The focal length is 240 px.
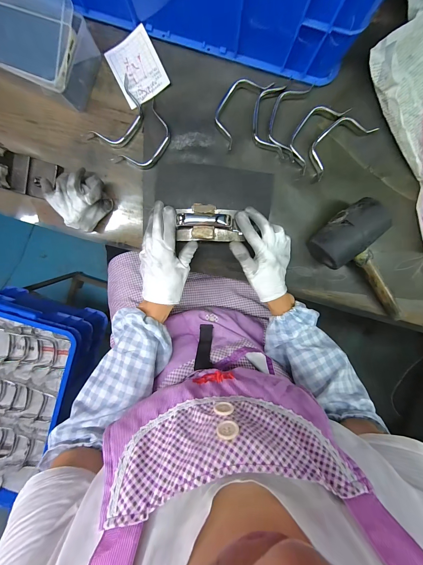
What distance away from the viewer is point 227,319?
0.467 meters

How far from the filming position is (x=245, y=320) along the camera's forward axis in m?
0.486

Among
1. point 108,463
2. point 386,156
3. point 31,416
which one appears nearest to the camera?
point 108,463

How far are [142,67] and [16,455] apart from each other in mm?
970

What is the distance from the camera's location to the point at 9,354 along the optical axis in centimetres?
64.1

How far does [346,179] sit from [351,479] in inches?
17.17

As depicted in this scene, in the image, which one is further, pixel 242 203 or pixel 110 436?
pixel 242 203

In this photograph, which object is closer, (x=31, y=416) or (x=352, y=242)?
(x=352, y=242)

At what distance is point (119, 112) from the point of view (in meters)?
0.428

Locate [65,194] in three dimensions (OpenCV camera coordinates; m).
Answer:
(-0.232, -0.139, 0.387)

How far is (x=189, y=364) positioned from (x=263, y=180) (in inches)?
13.48

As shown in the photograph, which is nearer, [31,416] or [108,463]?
[108,463]

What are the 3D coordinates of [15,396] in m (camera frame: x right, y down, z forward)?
(-0.529, 0.306, 0.659)

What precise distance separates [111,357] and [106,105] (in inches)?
16.92

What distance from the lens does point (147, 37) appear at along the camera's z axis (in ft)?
1.311

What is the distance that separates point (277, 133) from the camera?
43.3 cm

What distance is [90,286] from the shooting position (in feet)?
4.095

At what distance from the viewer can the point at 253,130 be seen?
414 millimetres

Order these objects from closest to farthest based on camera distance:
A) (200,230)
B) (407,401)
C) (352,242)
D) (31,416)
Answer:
(200,230)
(352,242)
(31,416)
(407,401)

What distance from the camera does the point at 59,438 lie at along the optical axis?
0.316 m

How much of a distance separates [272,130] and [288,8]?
0.150 meters

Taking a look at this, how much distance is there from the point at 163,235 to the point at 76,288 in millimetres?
1036

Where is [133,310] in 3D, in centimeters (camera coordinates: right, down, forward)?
(-12.3, 4.4, 38.8)
